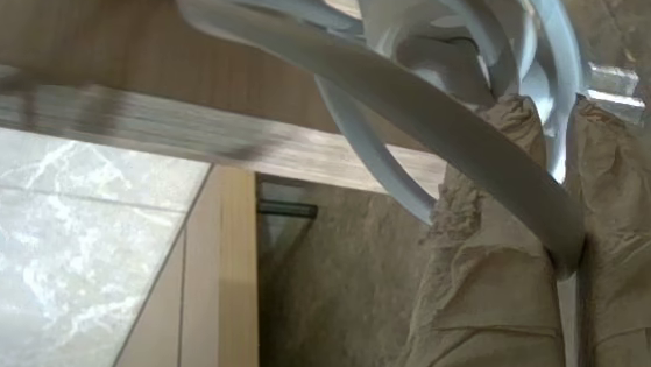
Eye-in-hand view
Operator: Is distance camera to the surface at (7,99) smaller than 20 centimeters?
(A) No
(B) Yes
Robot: (A)
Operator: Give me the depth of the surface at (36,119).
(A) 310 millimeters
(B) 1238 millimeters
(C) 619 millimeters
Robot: (A)
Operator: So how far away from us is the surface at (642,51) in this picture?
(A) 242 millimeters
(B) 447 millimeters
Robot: (B)
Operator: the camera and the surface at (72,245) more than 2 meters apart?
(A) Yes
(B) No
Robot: (B)
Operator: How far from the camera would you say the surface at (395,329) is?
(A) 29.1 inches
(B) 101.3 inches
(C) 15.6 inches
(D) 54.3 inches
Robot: (A)
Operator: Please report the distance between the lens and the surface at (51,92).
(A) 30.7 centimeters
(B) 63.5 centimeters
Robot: (A)
